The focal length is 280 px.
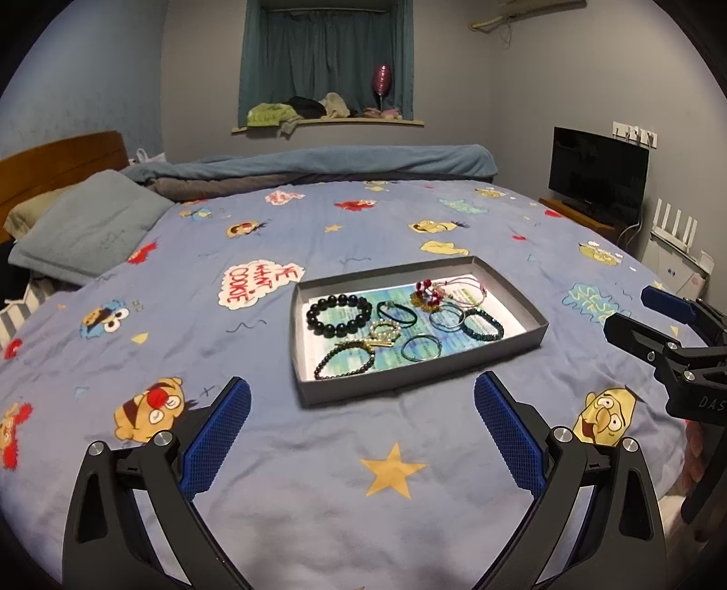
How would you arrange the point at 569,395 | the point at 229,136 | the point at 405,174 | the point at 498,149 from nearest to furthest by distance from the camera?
the point at 569,395 < the point at 405,174 < the point at 229,136 < the point at 498,149

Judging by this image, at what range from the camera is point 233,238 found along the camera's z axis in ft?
2.08

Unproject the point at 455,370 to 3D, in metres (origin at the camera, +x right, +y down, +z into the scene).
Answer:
(0.096, 0.074, 0.276)

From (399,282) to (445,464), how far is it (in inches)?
11.18

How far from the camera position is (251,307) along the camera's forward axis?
392mm

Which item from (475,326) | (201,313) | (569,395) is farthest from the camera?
(201,313)

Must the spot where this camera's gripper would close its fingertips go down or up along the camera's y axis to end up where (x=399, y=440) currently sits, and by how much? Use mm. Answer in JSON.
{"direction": "down", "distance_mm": 88}

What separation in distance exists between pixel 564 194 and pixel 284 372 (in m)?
1.88

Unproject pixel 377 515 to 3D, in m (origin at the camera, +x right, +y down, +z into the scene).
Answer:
(0.011, 0.165, 0.167)

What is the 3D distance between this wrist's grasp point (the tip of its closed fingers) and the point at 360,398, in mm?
146

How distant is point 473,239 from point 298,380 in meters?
0.51

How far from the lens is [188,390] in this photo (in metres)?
0.26

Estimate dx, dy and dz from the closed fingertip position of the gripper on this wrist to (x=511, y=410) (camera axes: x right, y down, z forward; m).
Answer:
(0.050, 0.003, -0.051)

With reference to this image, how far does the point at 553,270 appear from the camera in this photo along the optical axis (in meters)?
0.46

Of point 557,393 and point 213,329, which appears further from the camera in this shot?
point 213,329

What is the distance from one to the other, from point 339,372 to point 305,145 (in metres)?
2.23

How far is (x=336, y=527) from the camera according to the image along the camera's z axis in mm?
157

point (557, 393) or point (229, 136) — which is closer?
point (557, 393)

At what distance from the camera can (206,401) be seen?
9.83 inches

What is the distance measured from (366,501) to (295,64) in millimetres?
3109

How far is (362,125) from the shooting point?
2.01m

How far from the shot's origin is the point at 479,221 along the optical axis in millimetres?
701

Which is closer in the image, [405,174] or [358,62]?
[405,174]

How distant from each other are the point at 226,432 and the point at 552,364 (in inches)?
13.05

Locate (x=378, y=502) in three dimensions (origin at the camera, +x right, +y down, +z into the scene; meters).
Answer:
(0.012, 0.158, 0.176)

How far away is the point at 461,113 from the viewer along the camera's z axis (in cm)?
202.7

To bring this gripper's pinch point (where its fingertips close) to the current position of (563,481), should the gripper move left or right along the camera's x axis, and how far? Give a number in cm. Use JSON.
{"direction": "right", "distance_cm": 5.0}
